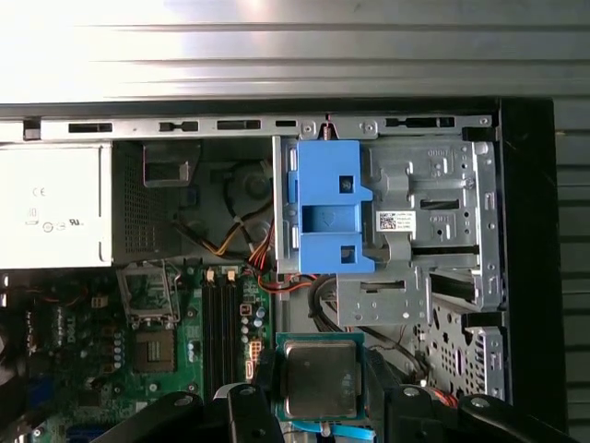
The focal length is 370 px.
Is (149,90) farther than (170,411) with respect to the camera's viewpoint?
Yes

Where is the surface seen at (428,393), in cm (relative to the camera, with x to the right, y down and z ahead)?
(4.1, 5.1, 11.1)

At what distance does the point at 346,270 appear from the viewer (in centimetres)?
22.1

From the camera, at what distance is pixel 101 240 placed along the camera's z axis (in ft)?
0.76

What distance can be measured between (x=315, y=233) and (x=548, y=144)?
0.16 m

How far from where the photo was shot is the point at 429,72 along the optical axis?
40.3cm

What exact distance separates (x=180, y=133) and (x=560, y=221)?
410 millimetres

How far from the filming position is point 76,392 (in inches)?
14.29

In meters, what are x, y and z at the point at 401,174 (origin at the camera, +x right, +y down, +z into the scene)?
(0.067, -0.033, 0.230)

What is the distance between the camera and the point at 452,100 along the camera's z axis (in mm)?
225

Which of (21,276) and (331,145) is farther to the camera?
(21,276)

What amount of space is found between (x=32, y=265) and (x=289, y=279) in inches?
8.16

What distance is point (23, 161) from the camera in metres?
0.23

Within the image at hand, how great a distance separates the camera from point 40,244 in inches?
9.04

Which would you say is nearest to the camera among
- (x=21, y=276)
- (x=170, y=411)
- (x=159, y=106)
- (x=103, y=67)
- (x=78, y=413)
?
(x=170, y=411)

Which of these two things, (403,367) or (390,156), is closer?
(390,156)

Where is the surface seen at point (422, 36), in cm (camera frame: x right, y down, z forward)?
(14.3, -21.3, 40.4)

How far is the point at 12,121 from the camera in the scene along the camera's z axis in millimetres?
223

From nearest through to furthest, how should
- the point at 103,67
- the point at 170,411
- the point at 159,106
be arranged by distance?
1. the point at 170,411
2. the point at 159,106
3. the point at 103,67

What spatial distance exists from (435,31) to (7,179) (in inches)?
16.81

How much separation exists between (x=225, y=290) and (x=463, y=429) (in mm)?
288

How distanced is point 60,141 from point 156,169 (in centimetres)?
6.2

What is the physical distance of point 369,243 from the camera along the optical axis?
0.759ft
